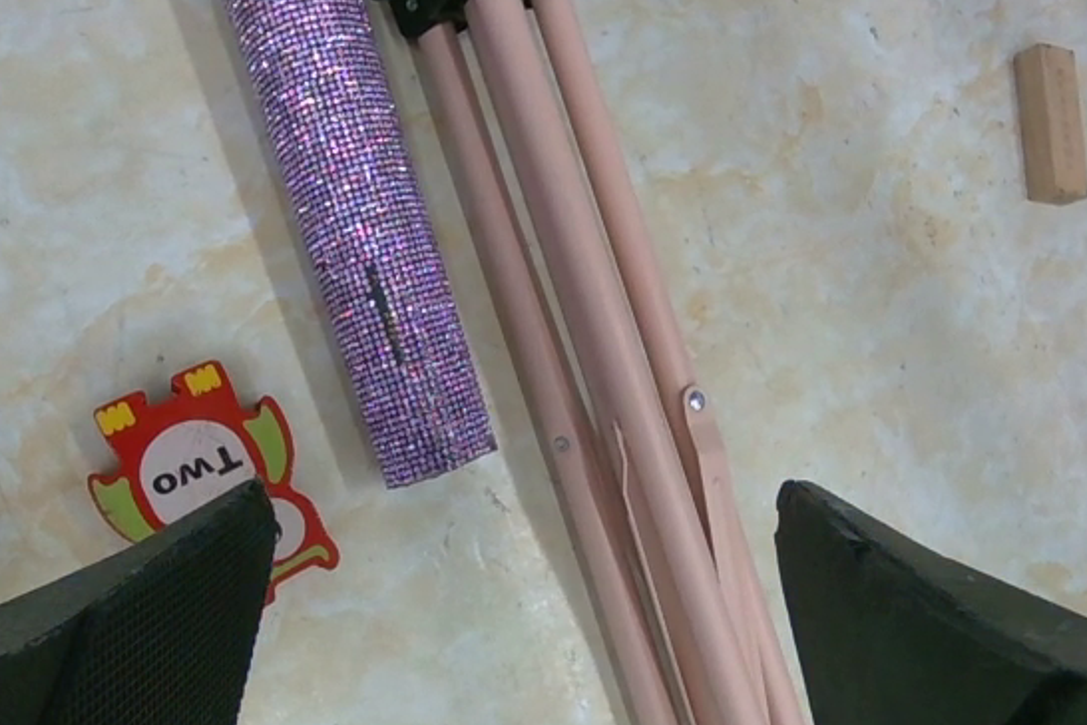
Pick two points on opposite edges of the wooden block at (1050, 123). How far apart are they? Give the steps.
True span ≈ 7.9 cm
Opposite edges: (1041, 43), (1060, 204)
Span in the image = √((1060 − 1041)² + (204 − 43)²) = 162 px
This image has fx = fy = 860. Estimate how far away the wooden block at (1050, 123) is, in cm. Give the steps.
Distance = focal length × true span / span in the image = 860 × 7.9 / 162 = 41.9 cm
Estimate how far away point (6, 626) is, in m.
0.09
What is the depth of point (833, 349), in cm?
35.5
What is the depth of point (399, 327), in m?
0.25
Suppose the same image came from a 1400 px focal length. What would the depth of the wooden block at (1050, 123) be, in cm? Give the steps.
Distance = focal length × true span / span in the image = 1400 × 7.9 / 162 = 68.3 cm
